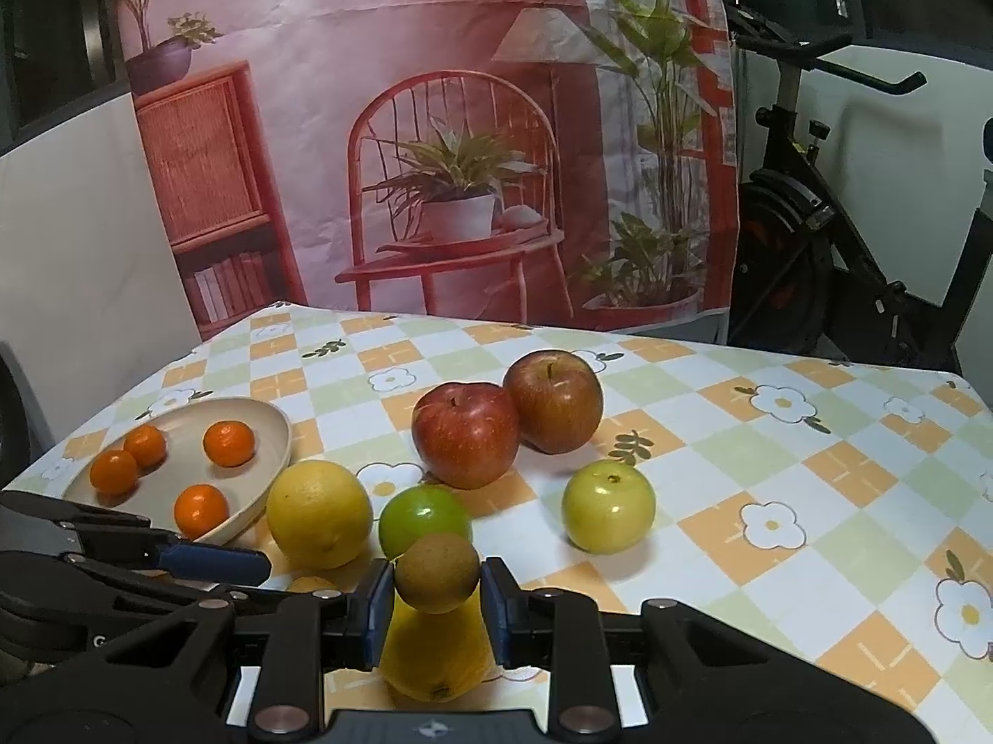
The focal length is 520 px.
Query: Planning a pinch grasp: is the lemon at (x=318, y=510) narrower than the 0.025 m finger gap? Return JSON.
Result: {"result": false}
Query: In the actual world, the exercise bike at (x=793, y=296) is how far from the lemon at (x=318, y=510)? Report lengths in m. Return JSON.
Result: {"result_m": 1.293}
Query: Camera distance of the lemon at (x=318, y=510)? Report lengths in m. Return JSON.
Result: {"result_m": 0.243}
